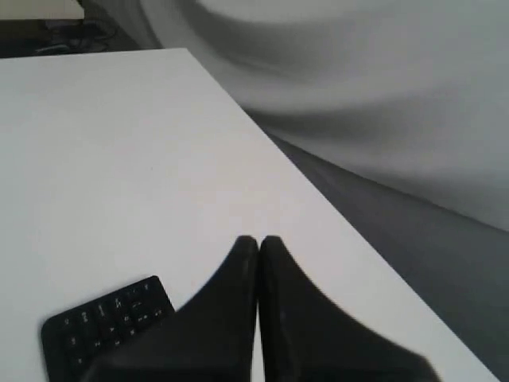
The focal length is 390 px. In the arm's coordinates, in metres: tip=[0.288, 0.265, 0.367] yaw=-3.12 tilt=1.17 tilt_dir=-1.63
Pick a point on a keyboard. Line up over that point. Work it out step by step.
Keyboard: at (94, 328)
Where the gripper would land: below the picture
Gap right in the picture ≈ -0.109 m
Gap up in the picture ≈ 0.144 m
Picture right, in the arm's axes = (cos(yaw), sin(yaw)) = (cos(-3.12), sin(-3.12)) = (-1.000, -0.022)
Picture up, in the arm's axes = (-sin(yaw), cos(yaw)) = (0.022, -1.000)
Move = gap right × picture right + gap up × picture up = -0.109 × (-1.000, -0.022) + 0.144 × (0.022, -1.000) = (0.112, -0.142) m
New position = tip + move = (0.288, 0.265) + (0.112, -0.142) = (0.400, 0.123) m
Length of the move = √(0.112² + (-0.142)²) = 0.181 m
Lined up already (within 0.02 m)? 0.181 ≥ 0.02, so no
